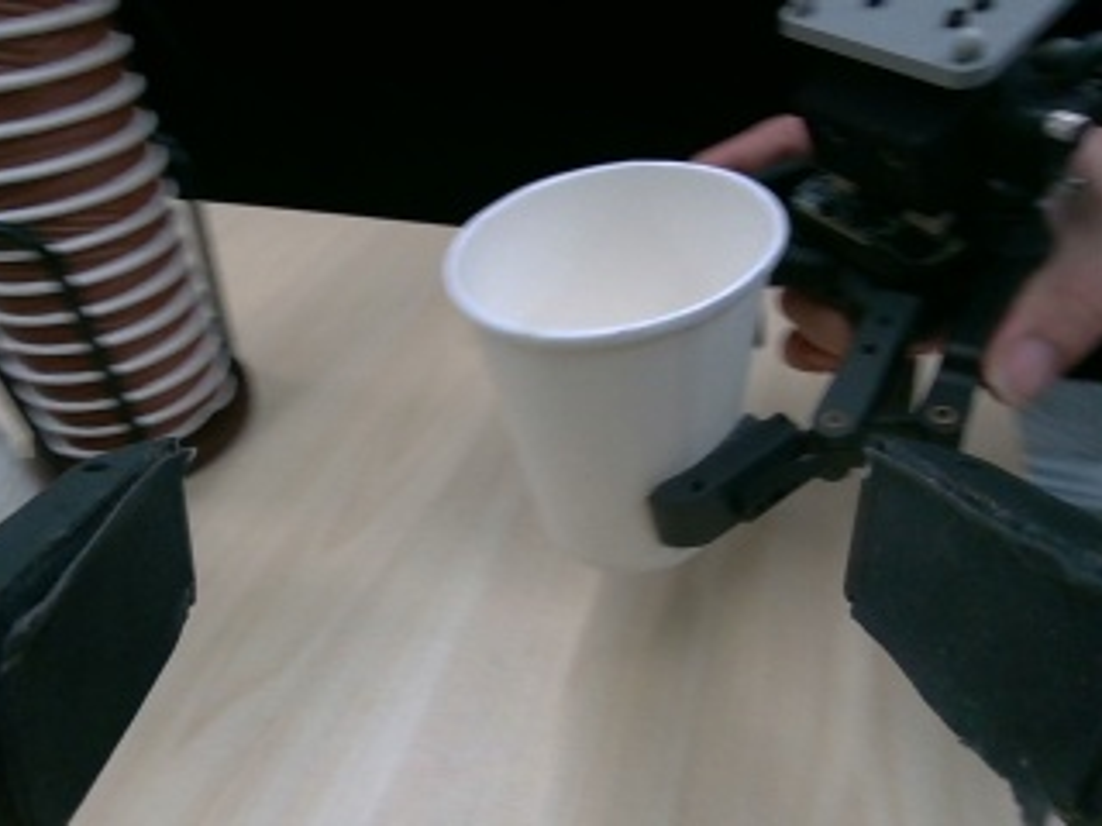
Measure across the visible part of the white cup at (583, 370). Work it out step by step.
Physical size: about 9.9 cm
Endpoints: (544, 523), (638, 163)
Size in the image = sqrt((638 - 544)^2 + (523 - 163)^2) = 372 px
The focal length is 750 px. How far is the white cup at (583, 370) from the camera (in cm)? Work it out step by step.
Distance from the camera = focal length * physical size / size in the image = 750 * 9.9 / 372 = 20.0 cm
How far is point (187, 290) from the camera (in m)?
0.320
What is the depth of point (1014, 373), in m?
0.179
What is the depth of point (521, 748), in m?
0.231
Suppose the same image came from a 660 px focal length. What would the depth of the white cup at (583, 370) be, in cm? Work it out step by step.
Distance from the camera = focal length * physical size / size in the image = 660 * 9.9 / 372 = 17.6 cm
